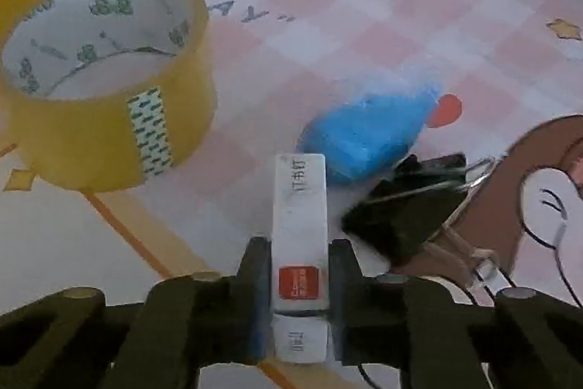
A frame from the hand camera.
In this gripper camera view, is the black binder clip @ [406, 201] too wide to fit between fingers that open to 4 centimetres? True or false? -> false
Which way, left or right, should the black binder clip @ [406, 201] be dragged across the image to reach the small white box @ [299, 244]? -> left
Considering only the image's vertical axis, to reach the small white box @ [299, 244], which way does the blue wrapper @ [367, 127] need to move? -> down
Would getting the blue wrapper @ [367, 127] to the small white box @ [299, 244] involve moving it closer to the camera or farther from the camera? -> closer
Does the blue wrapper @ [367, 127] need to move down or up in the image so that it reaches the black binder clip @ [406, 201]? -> down
